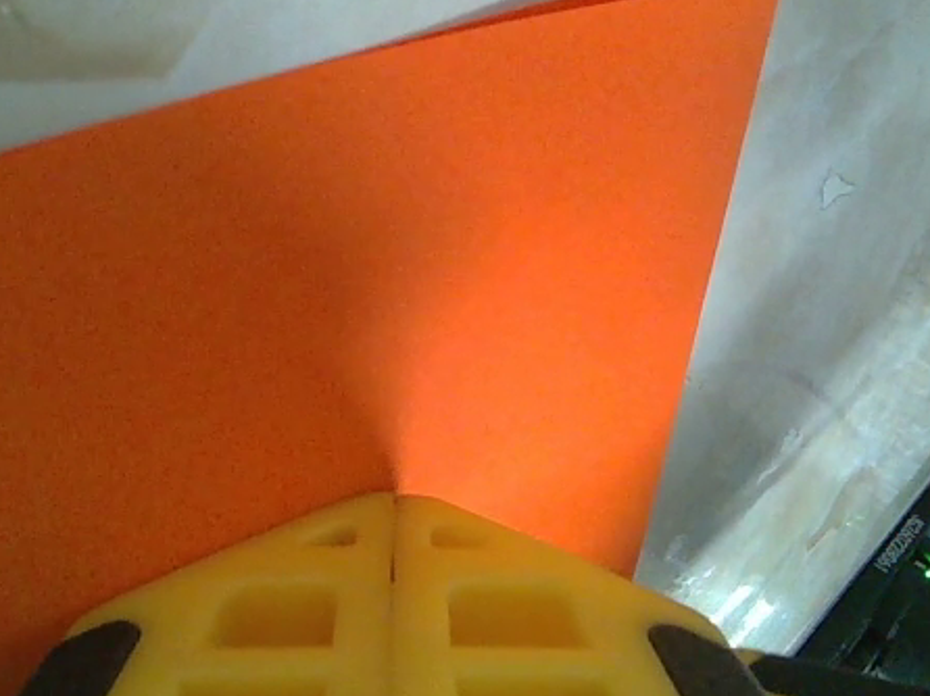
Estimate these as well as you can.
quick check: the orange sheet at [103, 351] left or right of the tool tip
left
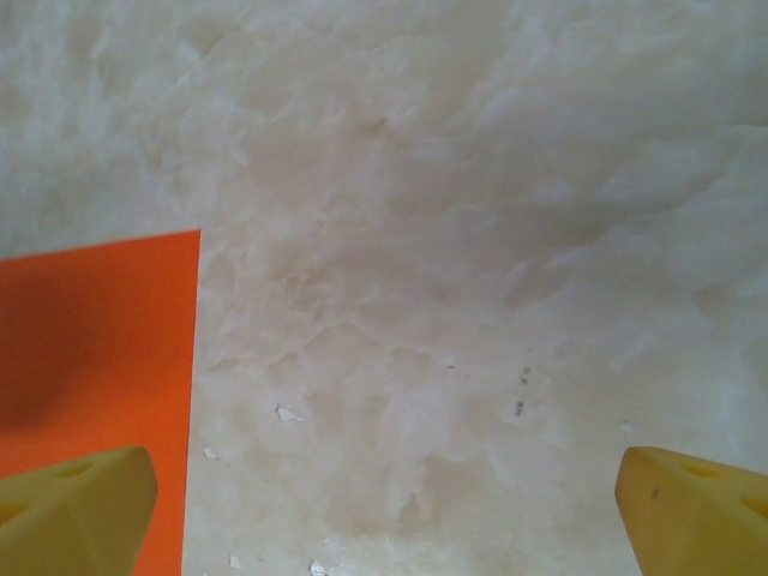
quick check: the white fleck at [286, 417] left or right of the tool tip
left
